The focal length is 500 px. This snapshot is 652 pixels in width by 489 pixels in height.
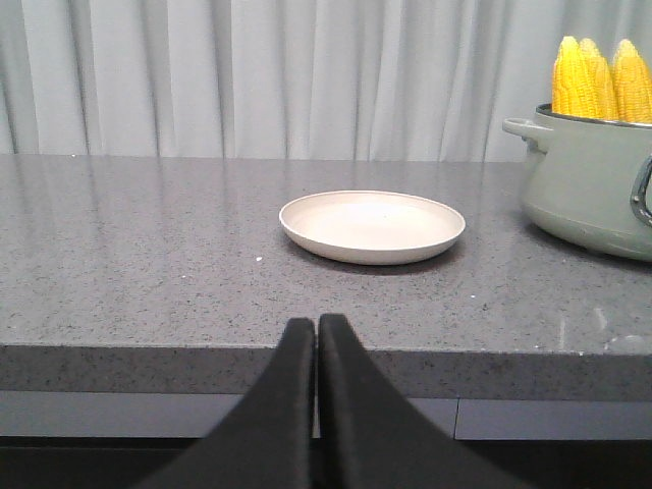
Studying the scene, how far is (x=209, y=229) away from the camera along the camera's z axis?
57.5 centimetres

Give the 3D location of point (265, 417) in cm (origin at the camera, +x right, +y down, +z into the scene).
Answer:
(-0.7, 2.9, 7.5)

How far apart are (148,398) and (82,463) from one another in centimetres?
8.2

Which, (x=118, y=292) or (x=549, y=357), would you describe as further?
(x=118, y=292)

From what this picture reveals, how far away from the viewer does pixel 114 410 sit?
37.6cm

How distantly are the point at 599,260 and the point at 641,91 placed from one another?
226mm

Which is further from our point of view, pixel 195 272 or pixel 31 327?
pixel 195 272

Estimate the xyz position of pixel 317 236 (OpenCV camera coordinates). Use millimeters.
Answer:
(4, 13, 534)

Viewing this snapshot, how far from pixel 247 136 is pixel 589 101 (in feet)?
1.904

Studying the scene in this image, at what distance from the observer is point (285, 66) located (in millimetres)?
914

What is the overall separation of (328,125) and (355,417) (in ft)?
2.899

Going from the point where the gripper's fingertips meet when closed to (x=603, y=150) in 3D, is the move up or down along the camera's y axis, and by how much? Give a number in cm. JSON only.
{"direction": "up", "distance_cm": 9.8}

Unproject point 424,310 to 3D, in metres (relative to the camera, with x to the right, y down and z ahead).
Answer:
(0.088, 0.068, 0.403)

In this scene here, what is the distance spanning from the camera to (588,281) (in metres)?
0.456

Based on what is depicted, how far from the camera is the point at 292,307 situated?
1.326ft

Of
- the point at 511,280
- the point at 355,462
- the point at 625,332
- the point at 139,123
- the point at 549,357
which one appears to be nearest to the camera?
the point at 355,462

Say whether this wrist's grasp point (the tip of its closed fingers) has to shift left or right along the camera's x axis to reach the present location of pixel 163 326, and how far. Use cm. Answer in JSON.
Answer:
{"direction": "left", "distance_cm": 11.2}

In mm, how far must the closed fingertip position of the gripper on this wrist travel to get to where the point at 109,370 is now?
286

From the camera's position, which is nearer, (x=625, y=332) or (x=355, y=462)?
(x=355, y=462)

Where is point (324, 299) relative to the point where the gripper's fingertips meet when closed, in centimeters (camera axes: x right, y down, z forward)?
(0.9, 3.2, 29.7)

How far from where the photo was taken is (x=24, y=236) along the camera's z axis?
0.548 m

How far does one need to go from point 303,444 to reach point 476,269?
1.440ft

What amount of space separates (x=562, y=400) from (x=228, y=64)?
2.501 feet

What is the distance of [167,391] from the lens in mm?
365

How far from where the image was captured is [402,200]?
60.8cm

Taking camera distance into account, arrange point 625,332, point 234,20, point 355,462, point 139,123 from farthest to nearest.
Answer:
point 139,123
point 234,20
point 625,332
point 355,462

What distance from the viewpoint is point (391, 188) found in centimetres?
75.5
